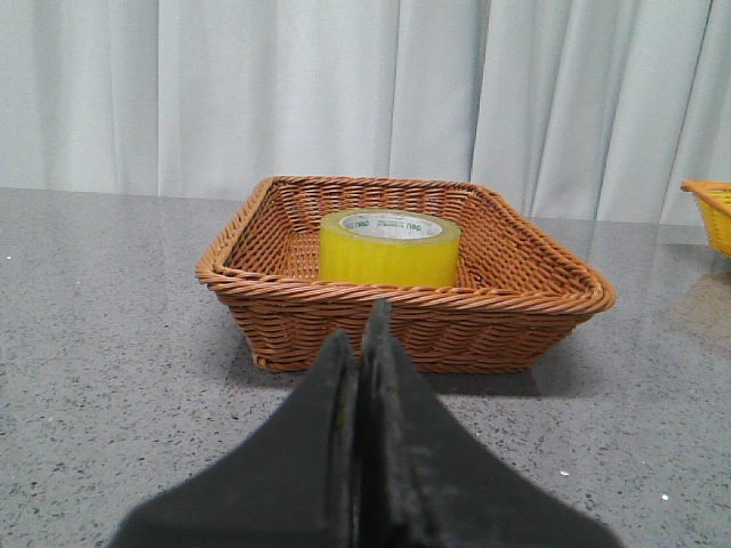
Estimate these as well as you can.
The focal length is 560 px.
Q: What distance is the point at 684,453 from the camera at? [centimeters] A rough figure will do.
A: 29 cm
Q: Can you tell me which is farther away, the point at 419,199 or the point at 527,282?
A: the point at 419,199
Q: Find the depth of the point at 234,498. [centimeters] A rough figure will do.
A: 6 cm
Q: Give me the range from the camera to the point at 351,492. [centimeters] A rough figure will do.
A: 8 cm
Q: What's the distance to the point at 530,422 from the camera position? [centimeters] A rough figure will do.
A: 31 cm
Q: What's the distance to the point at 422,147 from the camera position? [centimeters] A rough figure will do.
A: 77 cm
